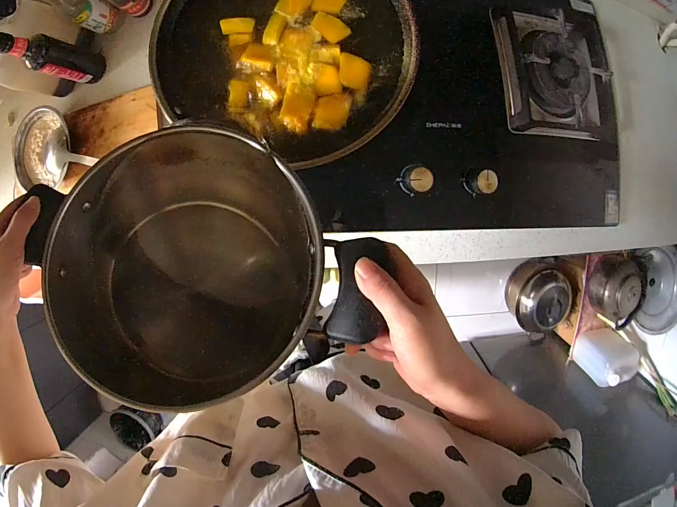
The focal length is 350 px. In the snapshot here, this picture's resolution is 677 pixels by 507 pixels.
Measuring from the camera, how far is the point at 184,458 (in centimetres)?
21.9

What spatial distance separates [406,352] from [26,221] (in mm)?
328

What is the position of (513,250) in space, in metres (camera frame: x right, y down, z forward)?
(0.301, -0.001, 0.546)

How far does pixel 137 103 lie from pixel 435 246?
54.1 centimetres

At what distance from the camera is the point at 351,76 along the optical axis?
0.361m

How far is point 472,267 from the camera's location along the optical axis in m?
1.336

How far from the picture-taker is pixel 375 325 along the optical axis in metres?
0.244

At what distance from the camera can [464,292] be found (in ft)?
4.284

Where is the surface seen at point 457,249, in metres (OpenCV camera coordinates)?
(0.192, -0.005, 0.544)

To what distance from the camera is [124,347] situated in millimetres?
337

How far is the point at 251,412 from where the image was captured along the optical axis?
0.328 meters

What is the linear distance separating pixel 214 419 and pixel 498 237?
1.607ft

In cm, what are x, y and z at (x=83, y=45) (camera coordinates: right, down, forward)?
(-45.2, -39.3, 44.0)

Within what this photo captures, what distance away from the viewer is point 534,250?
54.1cm

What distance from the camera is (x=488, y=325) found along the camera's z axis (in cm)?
125.1

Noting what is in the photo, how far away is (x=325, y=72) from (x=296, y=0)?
102 mm

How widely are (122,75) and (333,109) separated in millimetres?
423
